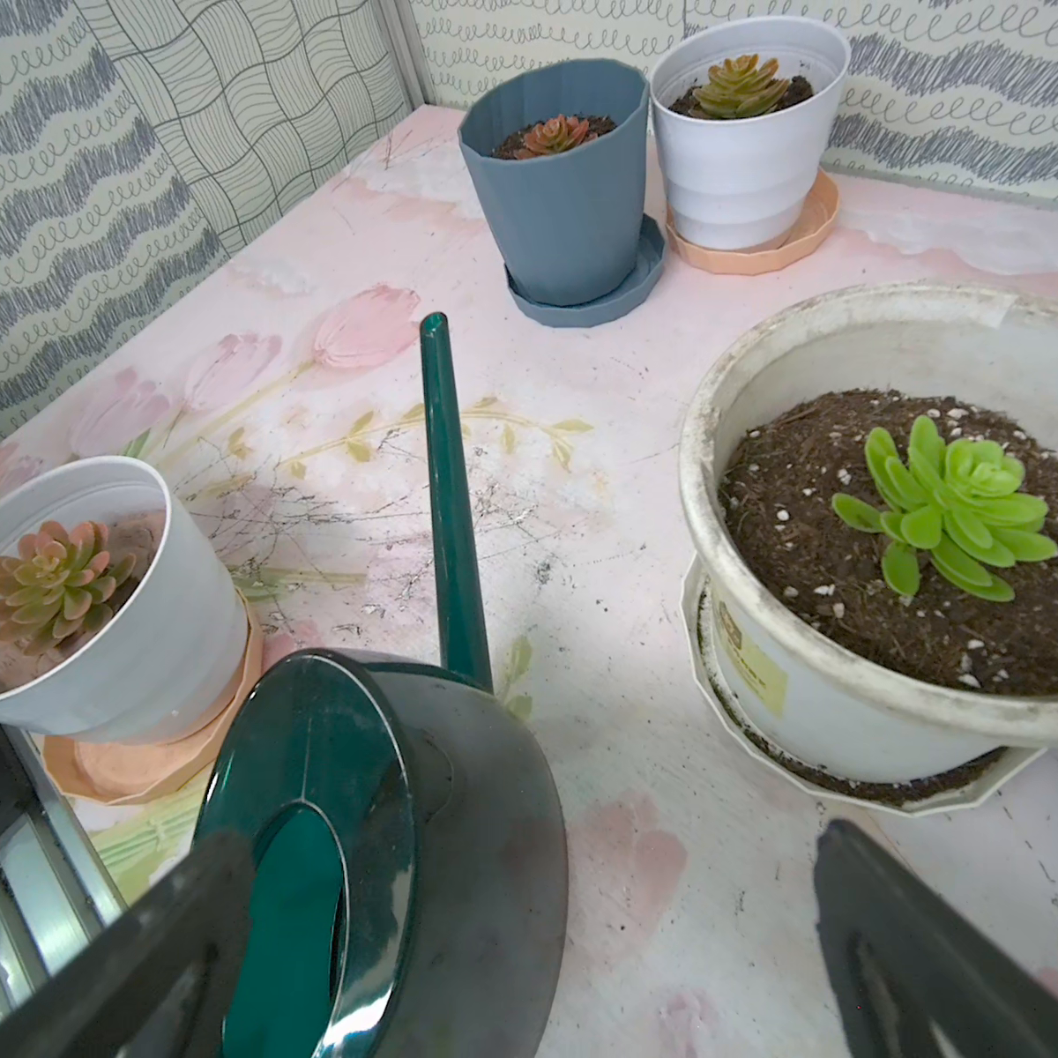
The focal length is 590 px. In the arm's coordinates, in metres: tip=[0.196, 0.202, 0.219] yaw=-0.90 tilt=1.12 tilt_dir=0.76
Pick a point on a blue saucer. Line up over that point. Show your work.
Blue saucer: pixel (622, 299)
Where the gripper would land: (612, 948)
Gap right in the picture ≈ 0.042 m
Gap up in the picture ≈ 0.392 m
Picture right, in the arm's axes = (cos(yaw), sin(yaw)) = (cos(-0.90), sin(-0.90)) = (0.622, -0.783)
Picture up, in the arm's axes = (-sin(yaw), cos(yaw)) = (0.783, 0.622)
Move = gap right · picture right + gap up · picture up = 0.042 · (0.622, -0.783) + 0.392 · (0.783, 0.622) = (0.333, 0.211) m
New position = tip + move = (0.196, 0.202) + (0.333, 0.211) = (0.529, 0.413) m
Distance to move = √(0.333² + 0.211²) = 0.394 m
Lined up before the move (within 0.02 m)? 0.394 ≥ 0.02, so no
